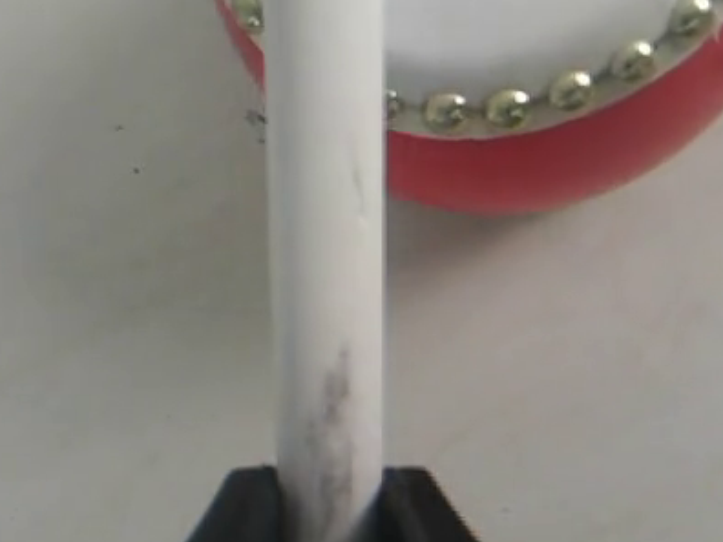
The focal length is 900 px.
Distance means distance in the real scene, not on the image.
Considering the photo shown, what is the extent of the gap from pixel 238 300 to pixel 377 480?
19.0 centimetres

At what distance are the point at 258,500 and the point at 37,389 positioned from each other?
0.226 metres

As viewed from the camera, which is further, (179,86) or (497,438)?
(179,86)

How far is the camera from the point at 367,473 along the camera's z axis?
10.5 cm

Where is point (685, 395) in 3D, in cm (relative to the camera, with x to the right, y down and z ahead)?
(9.1, 3.5, 25.7)

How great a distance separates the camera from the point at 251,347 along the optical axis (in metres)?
0.288

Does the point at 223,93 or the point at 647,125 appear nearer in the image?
the point at 647,125

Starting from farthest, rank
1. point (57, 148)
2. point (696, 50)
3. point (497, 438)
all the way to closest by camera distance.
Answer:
point (57, 148)
point (497, 438)
point (696, 50)

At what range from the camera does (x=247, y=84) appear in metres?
0.297

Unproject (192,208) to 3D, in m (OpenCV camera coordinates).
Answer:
(-0.056, -0.021, 0.298)

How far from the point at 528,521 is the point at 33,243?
0.189 metres

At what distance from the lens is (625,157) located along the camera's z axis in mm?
202

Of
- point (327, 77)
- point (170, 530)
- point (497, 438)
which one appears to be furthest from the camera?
point (170, 530)

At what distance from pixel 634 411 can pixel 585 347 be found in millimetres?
22

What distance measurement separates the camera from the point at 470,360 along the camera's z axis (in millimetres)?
272

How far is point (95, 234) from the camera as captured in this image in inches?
12.02

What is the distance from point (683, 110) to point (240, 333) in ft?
0.503

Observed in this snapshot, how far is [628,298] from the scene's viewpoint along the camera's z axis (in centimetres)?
26.3

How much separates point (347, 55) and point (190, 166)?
0.207 metres

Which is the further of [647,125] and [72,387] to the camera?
[72,387]

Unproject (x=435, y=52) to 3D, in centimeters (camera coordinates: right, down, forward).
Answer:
(1.4, -4.2, 17.4)

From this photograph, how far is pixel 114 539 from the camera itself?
294mm

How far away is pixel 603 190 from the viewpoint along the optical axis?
8.63 inches
